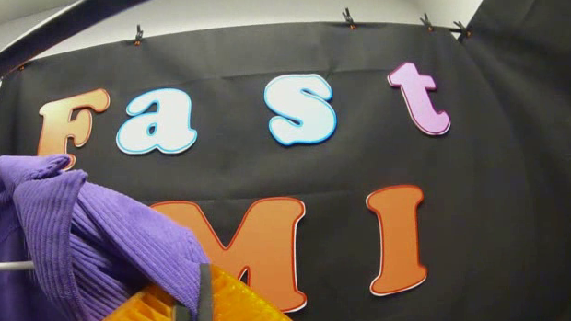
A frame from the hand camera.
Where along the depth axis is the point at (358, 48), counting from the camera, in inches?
37.3 inches
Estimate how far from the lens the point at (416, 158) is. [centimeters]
76.7 centimeters
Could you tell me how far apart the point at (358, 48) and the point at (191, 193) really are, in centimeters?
76.9 centimeters
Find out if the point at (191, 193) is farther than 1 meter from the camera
no
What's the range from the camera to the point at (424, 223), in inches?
27.2 inches
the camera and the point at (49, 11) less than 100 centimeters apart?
no
